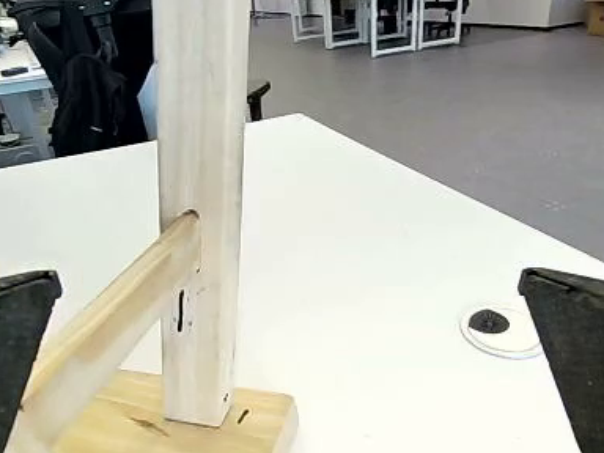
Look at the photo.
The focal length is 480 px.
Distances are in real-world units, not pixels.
Judging from the image, how far is point 449,191 from point 600,452?
Answer: That's roughly 54.4 centimetres.
Judging from the image, how far is point 7,356 from point 216,294?
Answer: approx 16.1 centimetres
Distance of point 7,356 from the lens?
Answer: Roughly 7.8 centimetres from the viewpoint.
Please tell me the depth of point 370,304 as seen from the camera.
Answer: It's 40.6 centimetres away.
distance camera point 346,310
Answer: Close to 40.1 centimetres.
I'd like the distance from the camera to point 216,294.
Answer: 23.9 centimetres or so.
